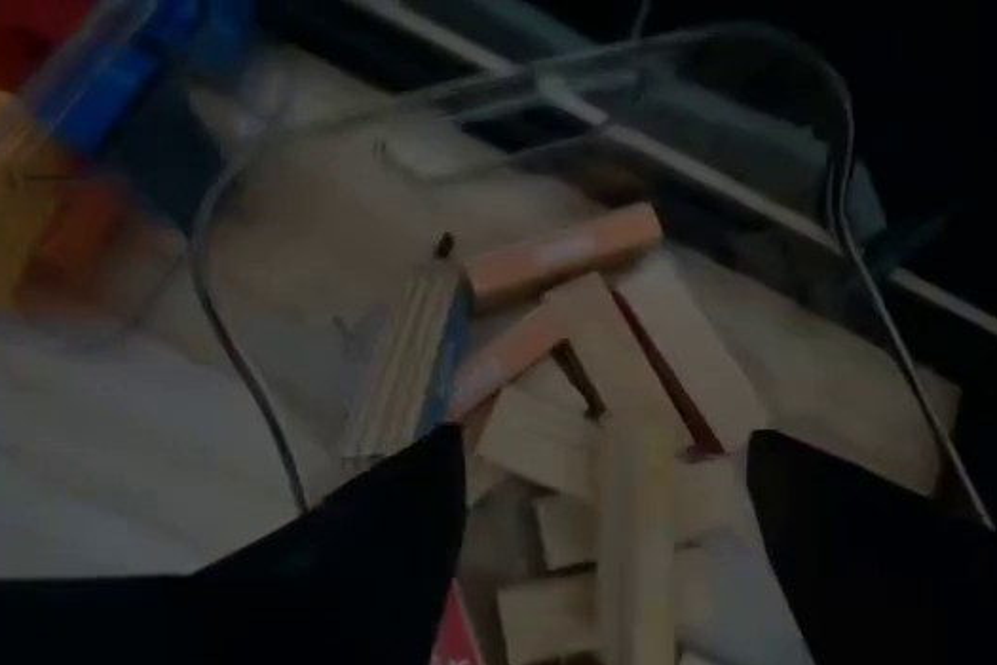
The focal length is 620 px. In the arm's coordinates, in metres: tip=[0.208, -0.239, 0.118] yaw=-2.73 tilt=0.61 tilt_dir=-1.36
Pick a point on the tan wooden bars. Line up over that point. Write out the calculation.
Tan wooden bars: pixel (591, 380)
Spot straight below the gripper: (543, 470)
Offset right in the image ≈ 0.018 m
Offset up in the image ≈ 0.032 m
Image right, in the arm's axes = (cos(yaw), sin(yaw)) = (cos(-2.73), sin(-2.73)) = (-0.916, -0.400)
Image up, in the arm's axes = (-sin(yaw), cos(yaw)) = (0.400, -0.916)
Move = offset right × image right + offset up × image up = 0.018 × (-0.916, -0.400) + 0.032 × (0.400, -0.916) = (-0.004, -0.037) m
New position = tip + move = (0.208, -0.239) + (-0.004, -0.037) = (0.204, -0.276) m
Distance to move = √((-0.004)² + (-0.037)²) = 0.037 m
Already lined up (within 0.02 m)? 0.037 ≥ 0.02, so no
